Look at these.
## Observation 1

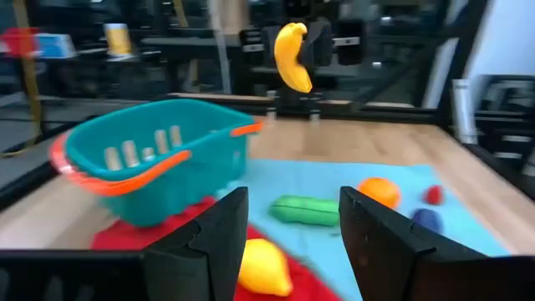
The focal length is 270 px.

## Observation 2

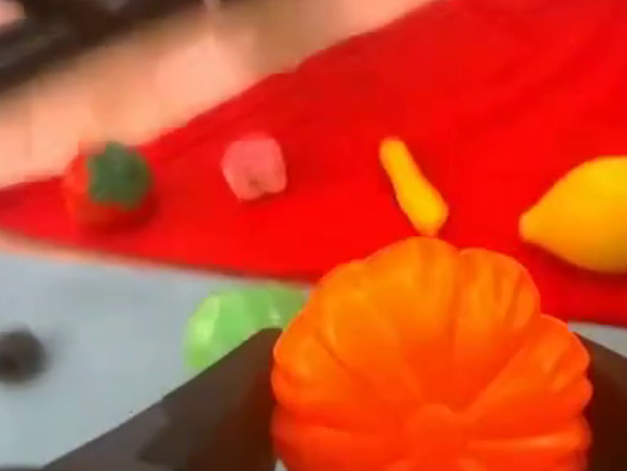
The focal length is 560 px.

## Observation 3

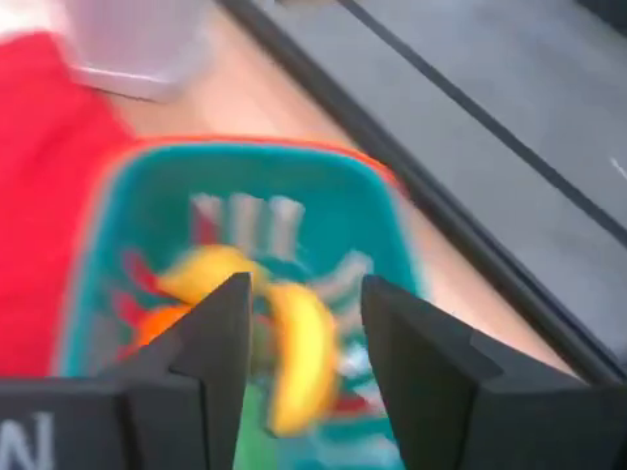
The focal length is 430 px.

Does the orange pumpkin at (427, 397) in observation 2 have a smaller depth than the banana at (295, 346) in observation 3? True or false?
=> True.
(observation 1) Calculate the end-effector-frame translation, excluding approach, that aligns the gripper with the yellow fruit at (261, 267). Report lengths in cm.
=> Left 1.8 centimeters, then down 11.5 centimeters.
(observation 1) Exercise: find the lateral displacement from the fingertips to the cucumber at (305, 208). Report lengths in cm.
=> Right 3.1 centimeters.
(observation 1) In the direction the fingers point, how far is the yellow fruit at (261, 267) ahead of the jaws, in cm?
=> 8.8 centimeters.
